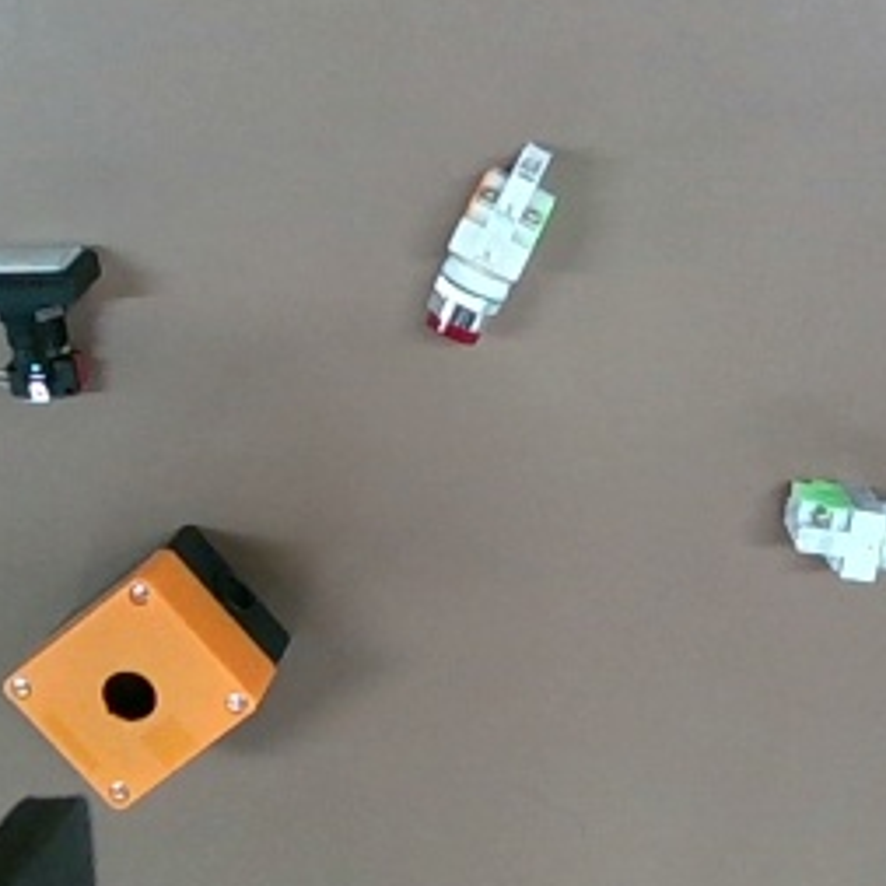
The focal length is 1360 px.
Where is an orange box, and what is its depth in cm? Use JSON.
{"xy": [169, 660], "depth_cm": 53.0}
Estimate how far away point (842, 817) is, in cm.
61.3
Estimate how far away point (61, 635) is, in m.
0.535
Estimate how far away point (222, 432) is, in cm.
58.0
